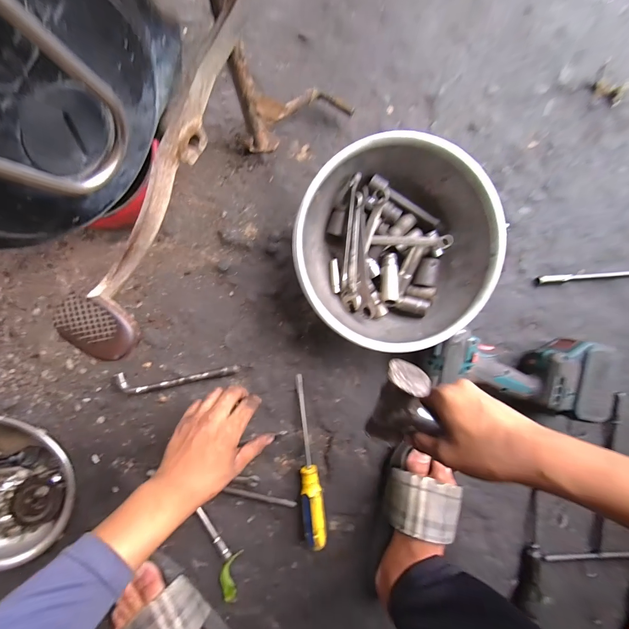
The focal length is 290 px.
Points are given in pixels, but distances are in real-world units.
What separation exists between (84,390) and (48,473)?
12.1 cm

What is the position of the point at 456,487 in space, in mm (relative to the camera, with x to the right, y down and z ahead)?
(210, 256, 433)

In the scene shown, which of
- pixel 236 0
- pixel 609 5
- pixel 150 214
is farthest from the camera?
pixel 609 5

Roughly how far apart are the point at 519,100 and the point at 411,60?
184 millimetres

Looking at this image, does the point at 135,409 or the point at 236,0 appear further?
the point at 135,409

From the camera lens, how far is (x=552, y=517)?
0.49m

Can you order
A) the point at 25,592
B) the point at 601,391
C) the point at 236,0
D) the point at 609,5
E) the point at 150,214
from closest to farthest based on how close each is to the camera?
the point at 236,0, the point at 150,214, the point at 25,592, the point at 601,391, the point at 609,5

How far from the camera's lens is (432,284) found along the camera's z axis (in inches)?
16.67

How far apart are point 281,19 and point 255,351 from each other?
0.49m

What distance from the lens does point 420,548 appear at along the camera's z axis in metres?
0.40

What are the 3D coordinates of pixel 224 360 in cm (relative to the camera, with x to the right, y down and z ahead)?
(-13.6, 6.9, 44.4)

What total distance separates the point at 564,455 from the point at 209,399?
34.5cm

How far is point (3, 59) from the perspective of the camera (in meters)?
0.09

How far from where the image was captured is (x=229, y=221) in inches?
17.32

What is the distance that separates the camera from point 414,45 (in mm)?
443

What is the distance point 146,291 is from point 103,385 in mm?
151

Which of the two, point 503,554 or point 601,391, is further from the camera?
point 503,554

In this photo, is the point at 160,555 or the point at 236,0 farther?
the point at 160,555

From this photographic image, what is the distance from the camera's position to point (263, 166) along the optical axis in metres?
0.44

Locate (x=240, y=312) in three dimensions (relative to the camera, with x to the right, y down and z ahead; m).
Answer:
(-0.111, -0.002, 0.442)

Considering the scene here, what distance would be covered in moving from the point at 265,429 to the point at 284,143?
432 mm

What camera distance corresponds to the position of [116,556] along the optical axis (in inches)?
9.85

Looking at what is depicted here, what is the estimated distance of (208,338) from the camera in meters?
0.44
